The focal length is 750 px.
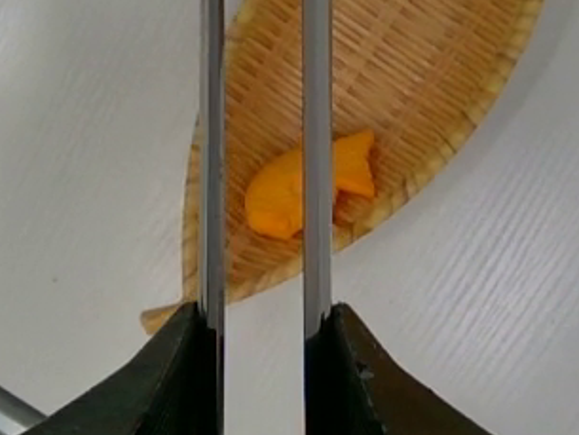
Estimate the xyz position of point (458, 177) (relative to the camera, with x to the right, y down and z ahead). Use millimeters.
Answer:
(76, -18, 338)

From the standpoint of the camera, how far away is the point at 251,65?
1.029 feet

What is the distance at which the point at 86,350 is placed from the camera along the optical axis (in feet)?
1.205

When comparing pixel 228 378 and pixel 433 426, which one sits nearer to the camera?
pixel 433 426

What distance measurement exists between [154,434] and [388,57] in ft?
0.858

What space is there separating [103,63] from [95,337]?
132mm

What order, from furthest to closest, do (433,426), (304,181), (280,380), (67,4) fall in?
1. (280,380)
2. (67,4)
3. (304,181)
4. (433,426)

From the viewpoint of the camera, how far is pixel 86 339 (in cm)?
36.6

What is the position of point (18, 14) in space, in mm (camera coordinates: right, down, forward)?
(-125, -93, 339)

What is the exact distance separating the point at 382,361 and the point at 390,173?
21.2 centimetres

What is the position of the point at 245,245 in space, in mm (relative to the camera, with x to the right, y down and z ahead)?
(-19, 12, 320)

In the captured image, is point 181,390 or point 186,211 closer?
point 181,390

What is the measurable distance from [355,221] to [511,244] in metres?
0.081

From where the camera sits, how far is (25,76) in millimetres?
344

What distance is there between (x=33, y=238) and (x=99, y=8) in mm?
114

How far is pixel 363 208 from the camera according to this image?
0.314 m

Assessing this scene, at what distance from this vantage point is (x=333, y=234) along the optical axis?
0.316 metres

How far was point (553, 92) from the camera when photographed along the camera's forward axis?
0.328m

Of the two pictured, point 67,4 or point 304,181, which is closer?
point 304,181

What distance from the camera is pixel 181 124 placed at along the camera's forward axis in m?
0.343

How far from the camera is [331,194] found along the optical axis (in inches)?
12.37

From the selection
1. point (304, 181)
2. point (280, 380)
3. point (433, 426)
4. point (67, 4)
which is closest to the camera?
point (433, 426)
